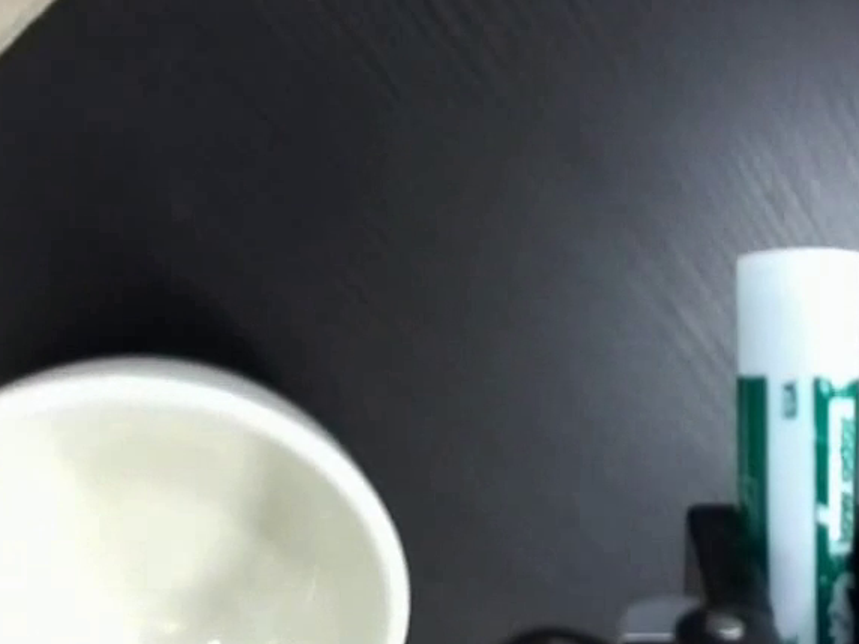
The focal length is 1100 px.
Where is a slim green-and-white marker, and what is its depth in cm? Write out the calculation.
Position in the image: (802, 285)
Edge pixels: (739, 503), (854, 500)
Apparent size = √((854 - 739)² + (503 - 500)²) = 115 px
True size ≈ 1.6 cm
Distance = focal length × true size / apparent size = 1100 × 1.6 / 115 = 15.3 cm
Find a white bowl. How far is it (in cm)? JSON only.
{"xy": [122, 593], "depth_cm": 32.0}
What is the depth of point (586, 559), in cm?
36.3
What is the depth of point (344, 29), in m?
0.274
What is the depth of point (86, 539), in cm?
31.0
